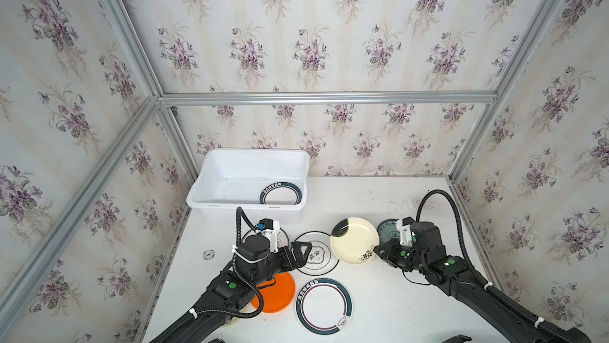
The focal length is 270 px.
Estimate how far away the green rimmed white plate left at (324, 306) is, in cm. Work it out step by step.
True size ≈ 17.6 cm
Edges: (304, 327), (344, 286)
Size in pixels = √((344 − 304)² + (327 − 286)²) = 57 px
Distance from the camera = focal length × true size ÷ size in pixels = 270 × 17.6 ÷ 57 = 83.4 cm
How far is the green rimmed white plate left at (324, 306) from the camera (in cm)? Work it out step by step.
True size ≈ 17.9 cm
Edges: (303, 286), (345, 327)
Size in pixels = √((345 − 303)² + (327 − 286)²) = 59 px
Distance from the camera = focal length × true size ÷ size in pixels = 270 × 17.9 ÷ 59 = 81.9 cm
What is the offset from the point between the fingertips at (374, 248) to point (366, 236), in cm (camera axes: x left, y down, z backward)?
2.2, -3.7, -1.7
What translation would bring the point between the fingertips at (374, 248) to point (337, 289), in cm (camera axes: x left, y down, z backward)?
11.2, 14.2, -5.0
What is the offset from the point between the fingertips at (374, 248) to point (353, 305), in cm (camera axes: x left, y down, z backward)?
6.3, 17.9, -1.5
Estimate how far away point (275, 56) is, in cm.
92.7
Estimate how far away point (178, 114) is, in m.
1.088
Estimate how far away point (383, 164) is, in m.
1.258
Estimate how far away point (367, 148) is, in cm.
119.8
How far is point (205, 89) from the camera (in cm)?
101.5
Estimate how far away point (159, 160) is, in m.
0.999
